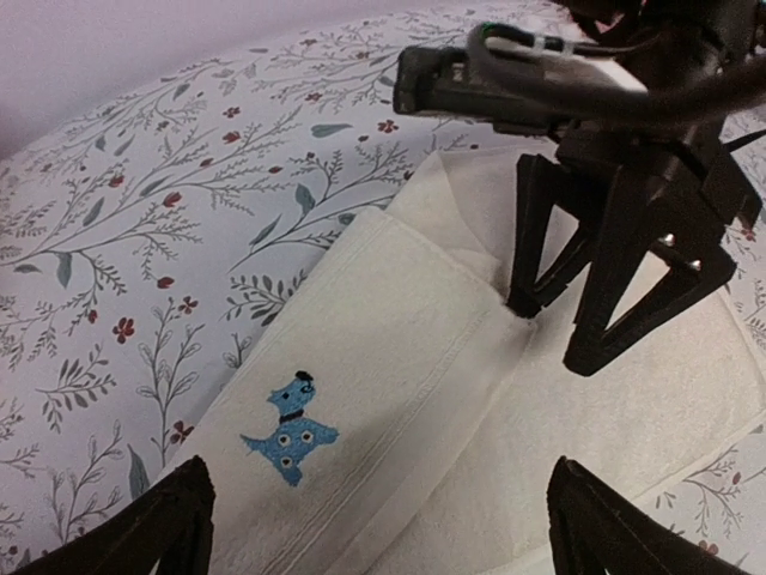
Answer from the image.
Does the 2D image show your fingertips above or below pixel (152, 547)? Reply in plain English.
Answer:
In the 2D image, the fingertips are above pixel (152, 547).
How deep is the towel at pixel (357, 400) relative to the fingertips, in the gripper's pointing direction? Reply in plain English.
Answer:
Approximately 7.2 cm.
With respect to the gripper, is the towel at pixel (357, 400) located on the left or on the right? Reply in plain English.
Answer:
I'm going with left.
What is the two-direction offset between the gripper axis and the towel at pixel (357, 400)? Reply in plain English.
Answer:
Go 1.0 cm to the left and 3.5 cm down.
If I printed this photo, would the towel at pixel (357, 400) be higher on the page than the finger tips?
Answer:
Yes.
